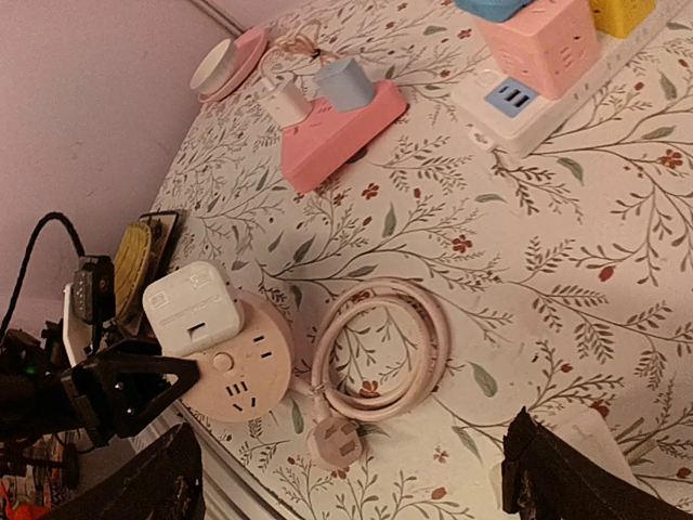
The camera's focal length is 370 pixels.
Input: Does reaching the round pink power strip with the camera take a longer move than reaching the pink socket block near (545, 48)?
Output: yes
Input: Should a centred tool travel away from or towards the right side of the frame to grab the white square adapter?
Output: away from
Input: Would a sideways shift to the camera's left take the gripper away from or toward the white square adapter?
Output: toward
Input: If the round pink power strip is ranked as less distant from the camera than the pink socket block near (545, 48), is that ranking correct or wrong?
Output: wrong
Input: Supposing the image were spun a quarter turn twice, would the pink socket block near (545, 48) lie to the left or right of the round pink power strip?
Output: left
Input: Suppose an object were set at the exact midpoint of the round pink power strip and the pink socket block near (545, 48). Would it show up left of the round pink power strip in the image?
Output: no
